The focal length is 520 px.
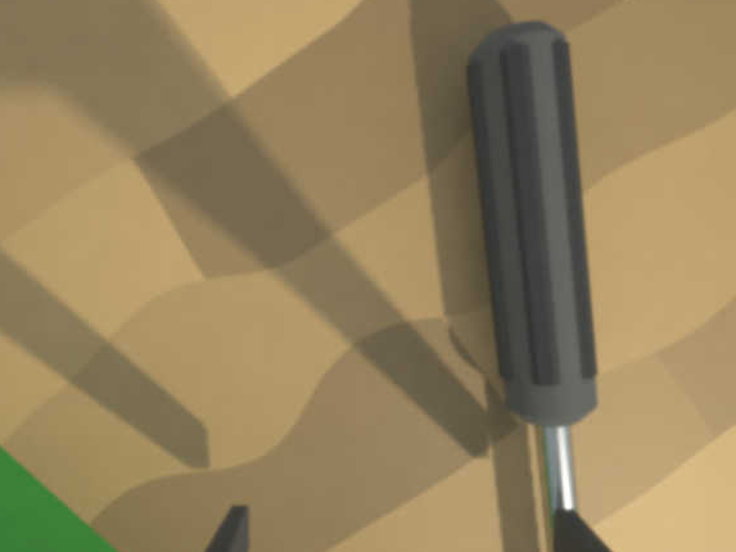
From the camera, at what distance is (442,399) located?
4.65 inches

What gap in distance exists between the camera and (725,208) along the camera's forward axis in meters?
0.118

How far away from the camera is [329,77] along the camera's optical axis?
0.360 ft

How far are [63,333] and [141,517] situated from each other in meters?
0.046

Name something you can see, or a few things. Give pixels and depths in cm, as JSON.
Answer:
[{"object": "screwdriver", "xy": [536, 245], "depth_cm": 9.6}]

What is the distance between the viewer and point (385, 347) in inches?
4.58

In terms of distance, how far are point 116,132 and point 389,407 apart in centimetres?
8.4

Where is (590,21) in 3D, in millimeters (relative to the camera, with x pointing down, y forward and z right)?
(-54, 112, 47)

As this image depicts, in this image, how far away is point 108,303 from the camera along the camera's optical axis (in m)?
0.112

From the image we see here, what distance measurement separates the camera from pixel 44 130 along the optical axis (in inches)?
4.23

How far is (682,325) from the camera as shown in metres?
0.120

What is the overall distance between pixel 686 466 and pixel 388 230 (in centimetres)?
9.0

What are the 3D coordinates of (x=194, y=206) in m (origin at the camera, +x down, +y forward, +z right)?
(-0.015, 0.111, -0.037)

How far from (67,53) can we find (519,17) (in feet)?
0.312

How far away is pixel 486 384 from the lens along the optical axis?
118 mm
